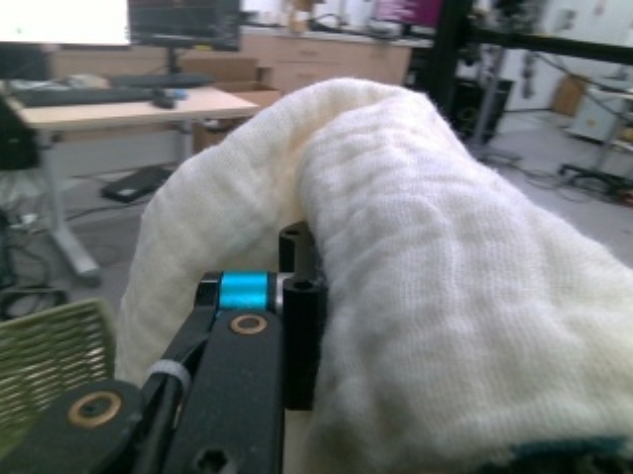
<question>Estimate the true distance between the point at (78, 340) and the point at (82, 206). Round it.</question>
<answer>2.0 m.</answer>
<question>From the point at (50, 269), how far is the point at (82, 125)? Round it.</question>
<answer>0.7 m.</answer>
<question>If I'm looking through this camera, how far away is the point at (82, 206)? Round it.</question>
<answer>2.1 m.</answer>
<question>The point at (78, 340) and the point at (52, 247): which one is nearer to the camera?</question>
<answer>The point at (78, 340).</answer>
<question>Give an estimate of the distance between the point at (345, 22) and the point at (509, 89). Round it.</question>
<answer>1.8 m.</answer>
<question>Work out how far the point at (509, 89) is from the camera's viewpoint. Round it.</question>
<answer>4.1 m.</answer>
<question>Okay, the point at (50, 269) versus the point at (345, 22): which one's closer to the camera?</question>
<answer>The point at (50, 269).</answer>
